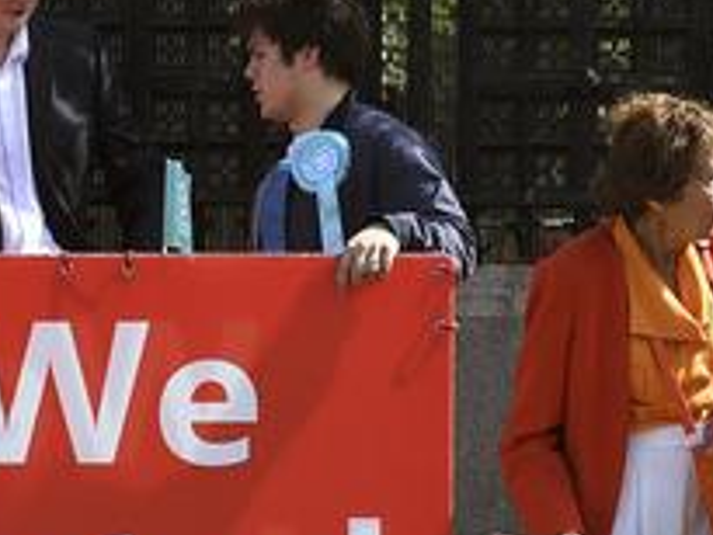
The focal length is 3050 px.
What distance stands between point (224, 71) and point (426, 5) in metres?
0.52

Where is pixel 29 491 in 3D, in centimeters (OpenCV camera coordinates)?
(-64, 44, 598)

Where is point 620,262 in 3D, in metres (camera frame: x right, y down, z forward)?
(0.51, -0.01, 5.86)

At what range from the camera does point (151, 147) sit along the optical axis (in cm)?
746

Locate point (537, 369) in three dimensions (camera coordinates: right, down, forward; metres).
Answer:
(0.35, 0.20, 5.85)

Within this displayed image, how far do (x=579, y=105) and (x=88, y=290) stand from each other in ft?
6.43

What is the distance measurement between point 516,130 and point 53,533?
2010 millimetres

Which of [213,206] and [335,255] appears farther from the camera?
[213,206]

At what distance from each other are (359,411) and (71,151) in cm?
109

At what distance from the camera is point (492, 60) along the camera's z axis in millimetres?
7506

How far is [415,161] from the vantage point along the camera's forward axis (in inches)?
243

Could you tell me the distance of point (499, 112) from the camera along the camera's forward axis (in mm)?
7528

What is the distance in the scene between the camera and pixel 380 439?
5.96 metres

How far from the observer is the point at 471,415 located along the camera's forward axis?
23.5 ft

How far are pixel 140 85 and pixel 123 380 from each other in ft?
5.58

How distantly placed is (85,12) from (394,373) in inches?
75.3

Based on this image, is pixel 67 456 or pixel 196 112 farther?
pixel 196 112

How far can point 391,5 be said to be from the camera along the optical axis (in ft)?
24.8

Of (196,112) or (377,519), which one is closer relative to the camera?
(377,519)

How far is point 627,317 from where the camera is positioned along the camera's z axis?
583 centimetres

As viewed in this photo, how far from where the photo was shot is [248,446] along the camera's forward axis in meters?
5.96
